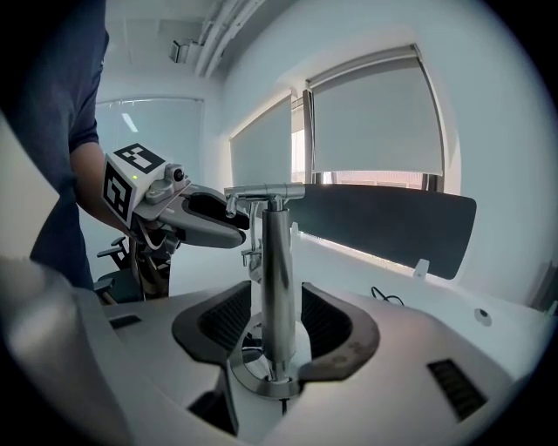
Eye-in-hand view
Tell me the distance between pixel 358,261 and the upright post @ 277,288. Give it in cm.
Answer:
42.6 cm
Determine whether pixel 165,173 is positioned at a distance of less than 21 cm from the camera.
Answer:
Yep
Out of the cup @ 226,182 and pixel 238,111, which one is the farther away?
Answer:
Not in this picture
